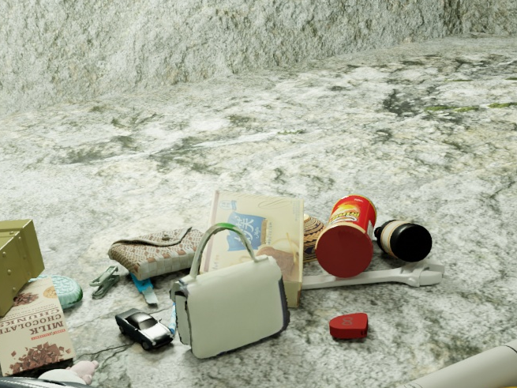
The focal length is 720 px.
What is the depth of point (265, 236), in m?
1.111
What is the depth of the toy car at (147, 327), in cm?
104.4
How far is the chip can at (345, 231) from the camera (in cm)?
118.4
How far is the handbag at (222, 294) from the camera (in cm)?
98.4
